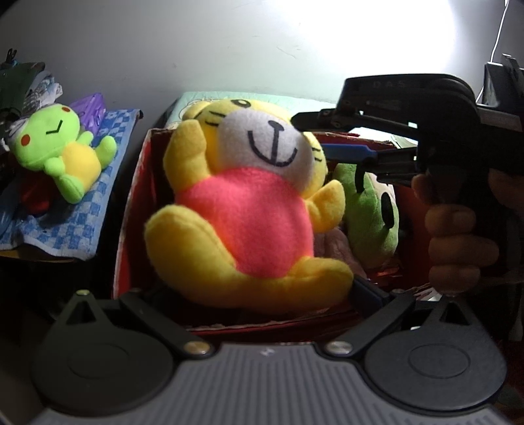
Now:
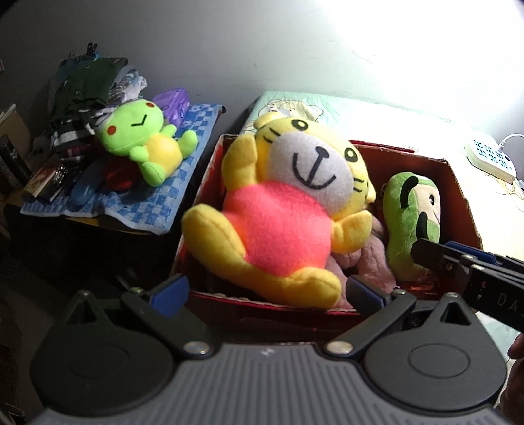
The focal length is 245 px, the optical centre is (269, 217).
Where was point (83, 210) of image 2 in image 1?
[2, 241]
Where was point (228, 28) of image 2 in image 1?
[150, 26]
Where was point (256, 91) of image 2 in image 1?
[174, 93]
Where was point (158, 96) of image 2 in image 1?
[74, 104]
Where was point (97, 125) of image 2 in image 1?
[10, 136]
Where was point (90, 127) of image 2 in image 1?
[5, 142]
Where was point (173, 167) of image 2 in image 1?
[92, 180]
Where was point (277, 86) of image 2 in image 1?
[196, 86]
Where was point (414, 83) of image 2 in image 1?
[338, 76]
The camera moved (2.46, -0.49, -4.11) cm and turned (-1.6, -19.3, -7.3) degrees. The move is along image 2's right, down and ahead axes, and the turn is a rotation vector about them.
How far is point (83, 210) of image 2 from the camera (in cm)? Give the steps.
Same point in image 1: (2, 241)
Lens distortion: too large to triangulate
Estimated depth: about 40.1 cm
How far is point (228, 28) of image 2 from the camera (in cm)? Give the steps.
Same point in image 1: (150, 26)
Lens distortion: too large to triangulate
Estimated depth: about 48.2 cm
